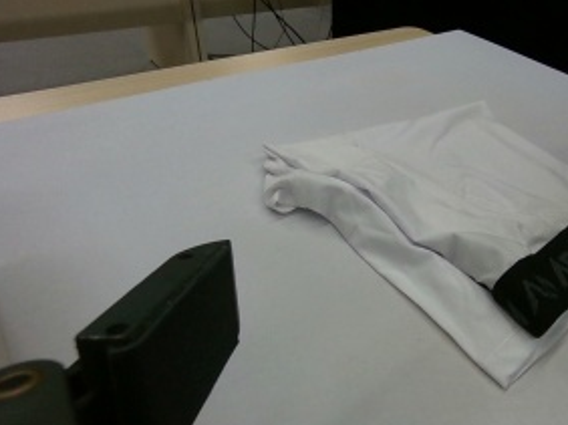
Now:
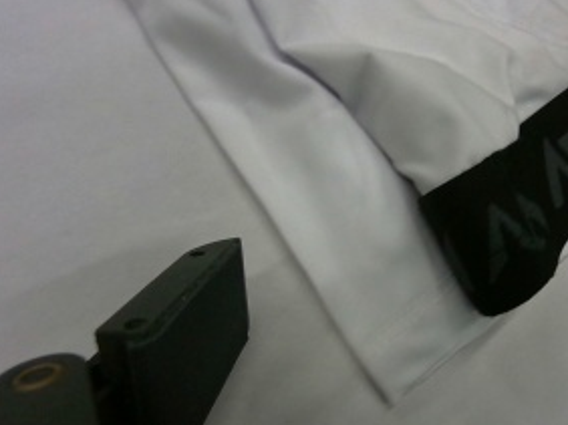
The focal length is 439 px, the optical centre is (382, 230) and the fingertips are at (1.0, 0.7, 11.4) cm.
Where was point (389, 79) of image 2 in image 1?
[465, 242]
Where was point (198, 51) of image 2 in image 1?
[378, 250]
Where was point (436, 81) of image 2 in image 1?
[485, 239]
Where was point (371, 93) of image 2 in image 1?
[458, 250]
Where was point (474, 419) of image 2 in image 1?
[553, 395]
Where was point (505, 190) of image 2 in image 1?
[529, 273]
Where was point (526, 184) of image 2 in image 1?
[540, 271]
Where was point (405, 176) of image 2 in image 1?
[482, 283]
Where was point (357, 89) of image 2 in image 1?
[451, 250]
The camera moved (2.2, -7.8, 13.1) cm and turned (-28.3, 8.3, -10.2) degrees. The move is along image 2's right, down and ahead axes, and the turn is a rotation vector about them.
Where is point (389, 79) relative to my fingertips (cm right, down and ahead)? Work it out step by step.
In image 1: (465, 242)
Lens distortion: small
With the camera's turn undone = (465, 242) rotated by (28.3, -8.3, 10.2) degrees = (422, 23)
Shift in y = 23 - 79 = -56 px
Pixels from centre = 23 - 230 = -207 px
Depth = (focal length × move down - pixels from centre × move ahead) / shift = (439 × (-7.8) - (-207) × 13.1) / (-56) = (-3424.2 - (-2711.7)) / (-56) = -712.5 / (-56) = 12.7 cm
Right of the camera = (x - centre x) × depth / focal length = (389 - 382) × 12.7 / 439 = 0.2 cm
Down from the camera = (y - centre y) × depth / focal length = (79 - 230) × 12.7 / 439 = -4.4 cm
Offset = (right, down, depth) - fingertips = (0.2, -4.4, 12.7) - (1.0, 0.7, 11.4) = (-0.8, -5.1, 1.3) cm
If I closed now, would that point be between the fingertips? no
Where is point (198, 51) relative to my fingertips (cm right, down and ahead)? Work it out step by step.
In image 1: (378, 250)
Lens distortion: small
With the camera's turn undone = (378, 250) rotated by (28.3, -8.3, 10.2) degrees = (326, 11)
Shift in x = 326 - 198 = 128 px
Pixels from centre = 326 - 382 = -56 px
Depth = (focal length × move right - pixels from centre × move ahead) / shift = (439 × 2.2 - (-56) × 13.1) / 128 = (965.8 - (-733.6)) / 128 = 1699.4 / 128 = 13.3 cm
Right of the camera = (x - centre x) × depth / focal length = (198 - 382) × 13.3 / 439 = -5.6 cm
Down from the camera = (y - centre y) × depth / focal length = (51 - 230) × 13.3 / 439 = -5.4 cm
Offset = (right, down, depth) - fingertips = (-5.6, -5.4, 13.3) - (1.0, 0.7, 11.4) = (-6.6, -6.1, 1.9) cm
If I closed now, would that point be between the fingertips? no
